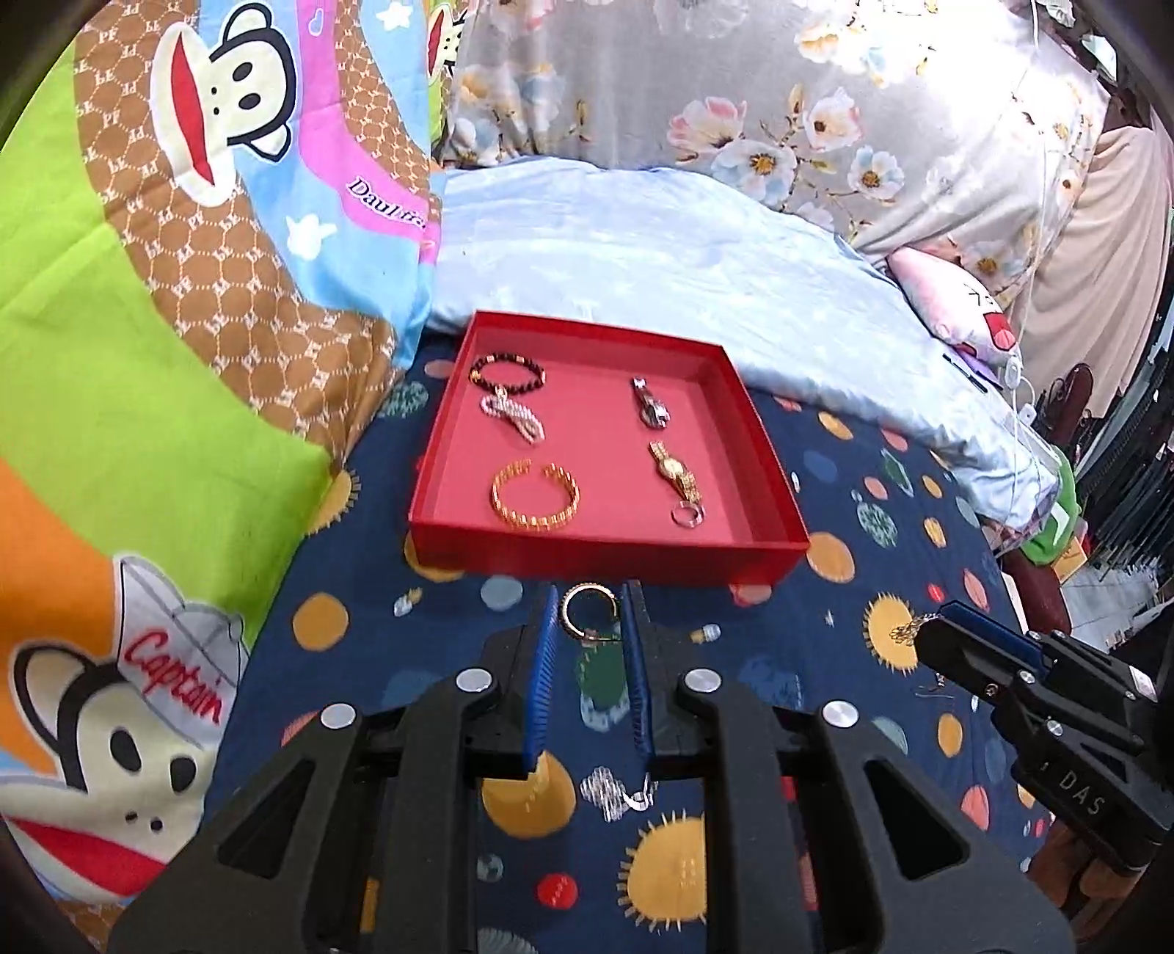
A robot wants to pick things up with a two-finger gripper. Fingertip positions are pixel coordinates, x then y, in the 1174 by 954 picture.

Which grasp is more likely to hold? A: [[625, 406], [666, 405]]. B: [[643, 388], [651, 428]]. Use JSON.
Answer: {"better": "A", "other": "slips"}

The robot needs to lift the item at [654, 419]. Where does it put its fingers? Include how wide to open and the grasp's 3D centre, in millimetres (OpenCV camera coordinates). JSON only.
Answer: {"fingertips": [[619, 409], [674, 405]], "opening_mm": 57, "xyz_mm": [55, -63, 403]}

